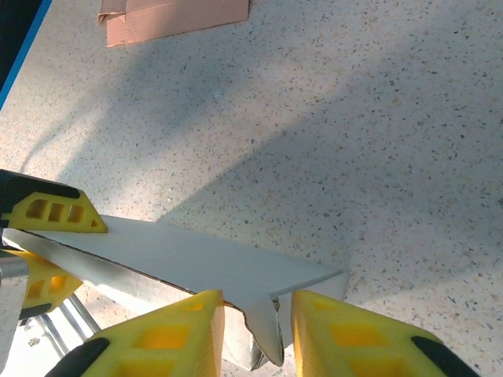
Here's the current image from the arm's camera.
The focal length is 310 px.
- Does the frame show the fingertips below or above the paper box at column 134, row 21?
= below
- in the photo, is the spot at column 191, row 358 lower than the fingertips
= yes
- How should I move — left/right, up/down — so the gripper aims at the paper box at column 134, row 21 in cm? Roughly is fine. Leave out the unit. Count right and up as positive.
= [-16, 10]
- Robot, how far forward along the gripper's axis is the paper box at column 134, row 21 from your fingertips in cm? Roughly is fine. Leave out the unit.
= 38
